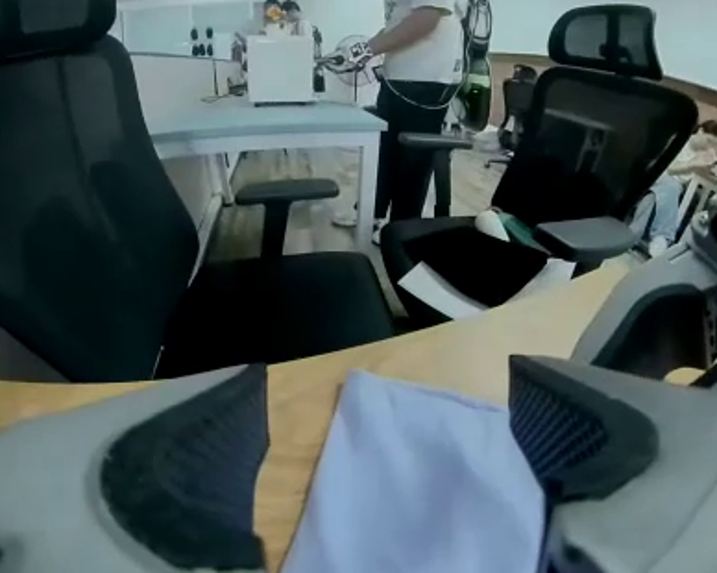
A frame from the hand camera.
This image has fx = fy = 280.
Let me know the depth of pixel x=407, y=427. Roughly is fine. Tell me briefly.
It's 14cm away.

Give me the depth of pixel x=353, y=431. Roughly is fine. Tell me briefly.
Pixel x=353, y=431 sits about 13cm away.

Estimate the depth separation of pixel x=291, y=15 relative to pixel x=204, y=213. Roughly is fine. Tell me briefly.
Close to 61cm.

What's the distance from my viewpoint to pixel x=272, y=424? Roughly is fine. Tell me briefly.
Approximately 14cm.

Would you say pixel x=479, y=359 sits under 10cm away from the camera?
no

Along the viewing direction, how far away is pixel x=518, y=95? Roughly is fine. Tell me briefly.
It's 193cm away.

